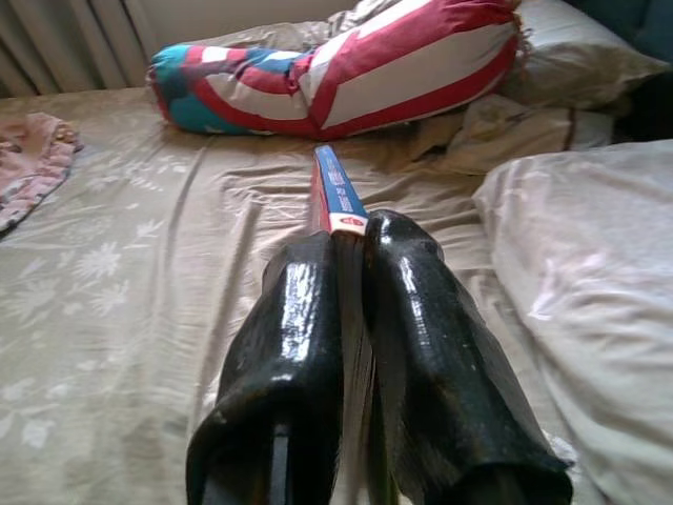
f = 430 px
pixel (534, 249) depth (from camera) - 51.4 centimeters.
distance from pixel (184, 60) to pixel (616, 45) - 91.5 centimeters.
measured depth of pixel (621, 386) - 35.0 centimeters.
